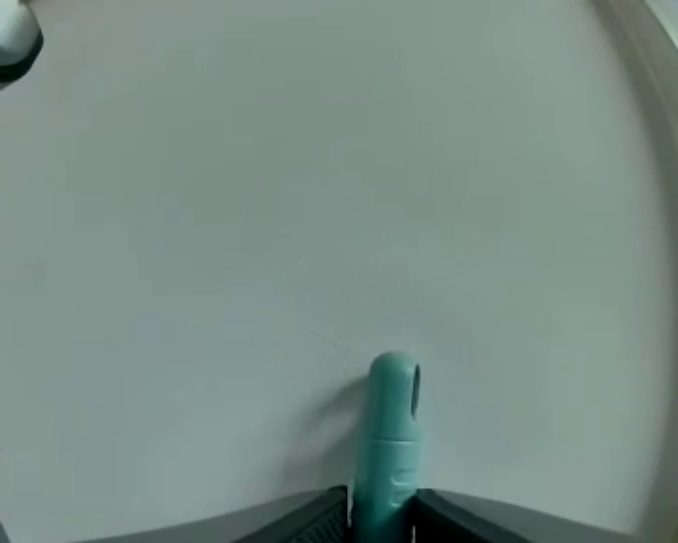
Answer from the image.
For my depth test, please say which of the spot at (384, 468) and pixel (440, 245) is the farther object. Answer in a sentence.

Ranking the spot at (384, 468) and pixel (440, 245) by depth, the farther comes out as pixel (440, 245).

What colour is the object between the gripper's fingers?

It is teal.

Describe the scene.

A gripper with black fingers holds a teal handle with a rounded end and a slot-shaped hole. Behind it is a plain, pale surface, with part of a white and dark object in the top left corner.

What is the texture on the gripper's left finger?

A fine grid of small bumps

